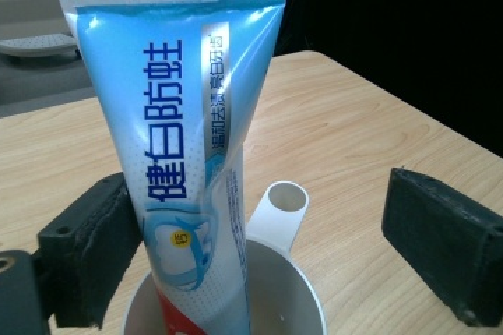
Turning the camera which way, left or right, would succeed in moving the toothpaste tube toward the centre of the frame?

left

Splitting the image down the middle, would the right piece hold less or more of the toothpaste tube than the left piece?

less

